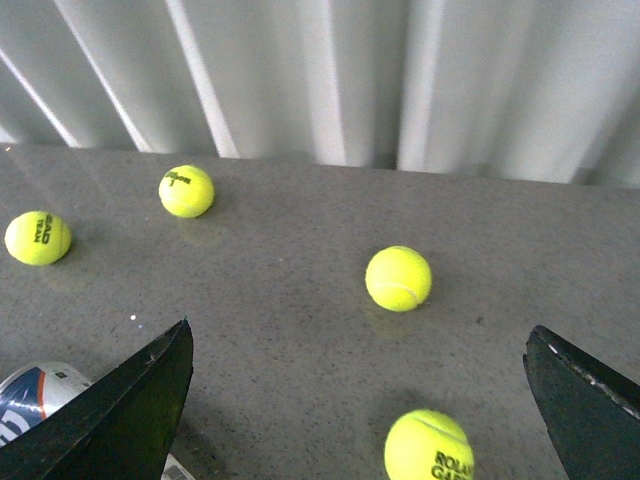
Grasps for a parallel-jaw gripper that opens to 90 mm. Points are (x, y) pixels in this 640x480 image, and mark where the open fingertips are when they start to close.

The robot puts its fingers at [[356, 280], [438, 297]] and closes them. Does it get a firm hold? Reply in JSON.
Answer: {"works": true}

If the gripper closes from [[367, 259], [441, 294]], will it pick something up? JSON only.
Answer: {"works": true}

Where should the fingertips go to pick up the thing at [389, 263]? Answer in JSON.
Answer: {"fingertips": [[356, 277], [441, 287]]}

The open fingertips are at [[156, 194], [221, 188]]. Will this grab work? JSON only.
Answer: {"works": true}

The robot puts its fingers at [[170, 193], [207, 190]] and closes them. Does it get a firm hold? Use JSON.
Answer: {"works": false, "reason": "too_narrow"}

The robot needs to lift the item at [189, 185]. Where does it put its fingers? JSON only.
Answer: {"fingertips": [[156, 207], [219, 181]]}

